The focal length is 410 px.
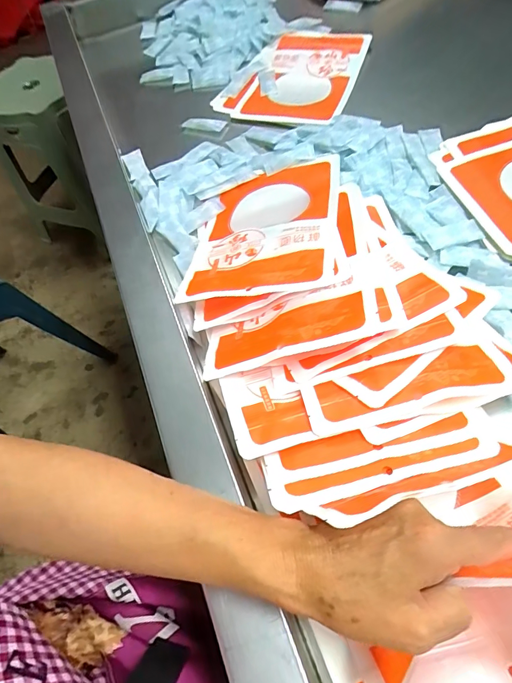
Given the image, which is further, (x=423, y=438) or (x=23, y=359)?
(x=23, y=359)

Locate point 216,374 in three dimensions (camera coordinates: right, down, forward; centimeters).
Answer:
(-3.7, 3.1, 37.5)

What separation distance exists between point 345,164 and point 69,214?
1.11m

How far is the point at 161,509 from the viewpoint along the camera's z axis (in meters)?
0.25

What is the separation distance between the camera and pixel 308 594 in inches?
8.89

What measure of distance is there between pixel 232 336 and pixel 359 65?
544mm

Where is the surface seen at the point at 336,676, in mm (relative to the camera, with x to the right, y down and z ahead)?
(54, 223, 271)

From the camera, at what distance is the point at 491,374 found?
1.040 ft

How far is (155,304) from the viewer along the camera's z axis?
397 millimetres

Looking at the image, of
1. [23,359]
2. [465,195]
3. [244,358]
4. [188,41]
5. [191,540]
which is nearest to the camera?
[191,540]

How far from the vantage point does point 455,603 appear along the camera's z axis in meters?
0.22

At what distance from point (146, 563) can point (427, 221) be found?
1.437ft

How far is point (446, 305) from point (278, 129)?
0.40 metres

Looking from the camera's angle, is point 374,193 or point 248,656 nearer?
point 248,656

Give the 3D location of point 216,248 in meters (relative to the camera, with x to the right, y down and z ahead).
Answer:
(-0.047, -0.109, 0.476)

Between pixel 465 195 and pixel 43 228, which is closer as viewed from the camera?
pixel 465 195

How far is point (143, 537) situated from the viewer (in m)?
0.25

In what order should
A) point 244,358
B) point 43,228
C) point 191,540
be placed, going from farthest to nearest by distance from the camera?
1. point 43,228
2. point 244,358
3. point 191,540

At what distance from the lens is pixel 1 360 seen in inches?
49.52

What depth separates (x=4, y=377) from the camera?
1.23 m

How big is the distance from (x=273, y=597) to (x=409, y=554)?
0.264 feet

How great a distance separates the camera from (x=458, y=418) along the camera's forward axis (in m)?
0.31

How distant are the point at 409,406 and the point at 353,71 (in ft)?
1.95
